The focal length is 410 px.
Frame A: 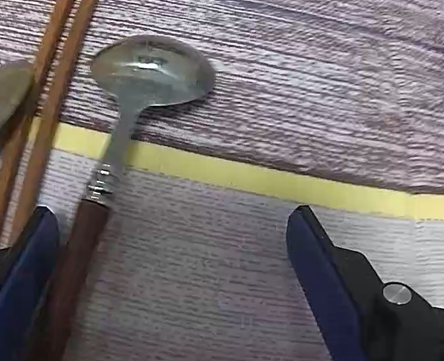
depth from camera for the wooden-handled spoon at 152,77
about 14.2 cm
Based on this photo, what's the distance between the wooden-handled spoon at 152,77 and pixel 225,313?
about 8.5 cm
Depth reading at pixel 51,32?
about 15.1 cm
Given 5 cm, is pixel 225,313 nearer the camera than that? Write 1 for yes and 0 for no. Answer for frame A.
0
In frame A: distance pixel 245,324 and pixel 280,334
about 1.1 cm
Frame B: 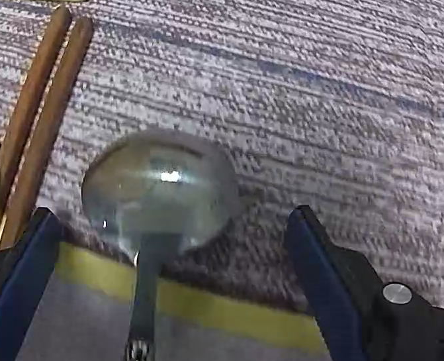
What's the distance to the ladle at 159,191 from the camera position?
about 10.8 cm
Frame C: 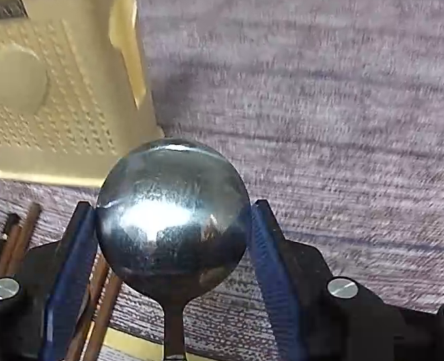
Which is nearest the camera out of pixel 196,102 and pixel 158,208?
pixel 158,208
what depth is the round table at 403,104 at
about 30.3 cm
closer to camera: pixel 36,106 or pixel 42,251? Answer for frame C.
pixel 42,251
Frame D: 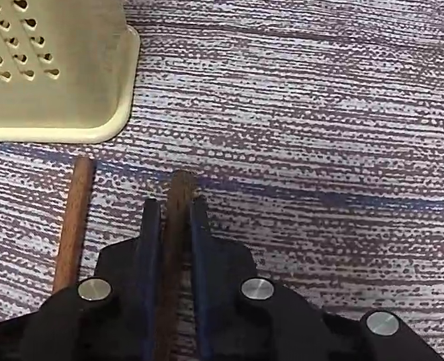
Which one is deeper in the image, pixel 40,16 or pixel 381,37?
pixel 381,37
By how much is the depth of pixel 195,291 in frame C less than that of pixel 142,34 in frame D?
5.1 cm
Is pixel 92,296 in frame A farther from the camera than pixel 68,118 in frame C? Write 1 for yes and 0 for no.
0
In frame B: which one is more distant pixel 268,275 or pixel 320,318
pixel 268,275
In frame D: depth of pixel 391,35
about 17.0 cm
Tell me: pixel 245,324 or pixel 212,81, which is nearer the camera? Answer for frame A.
pixel 245,324
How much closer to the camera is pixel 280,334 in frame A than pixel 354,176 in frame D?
2.3 cm
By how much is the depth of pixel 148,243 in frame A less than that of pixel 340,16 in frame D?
5.1 cm
